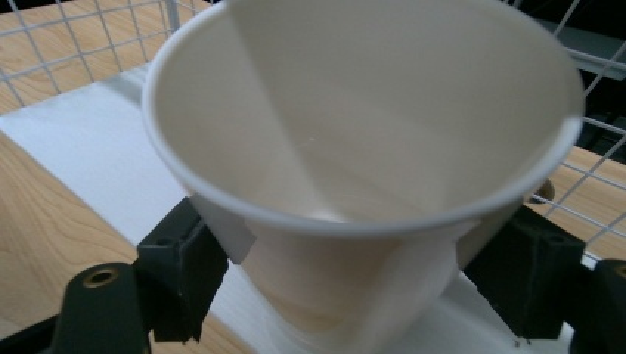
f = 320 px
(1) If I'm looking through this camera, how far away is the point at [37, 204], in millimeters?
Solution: About 189 mm.
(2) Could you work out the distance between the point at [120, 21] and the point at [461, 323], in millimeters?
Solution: About 449 mm.
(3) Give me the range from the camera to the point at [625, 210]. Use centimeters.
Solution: About 23.1 cm.
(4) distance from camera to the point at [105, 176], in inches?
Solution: About 7.5 in.
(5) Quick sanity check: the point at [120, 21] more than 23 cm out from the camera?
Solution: Yes.
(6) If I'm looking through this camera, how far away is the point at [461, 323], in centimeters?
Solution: About 14.6 cm.
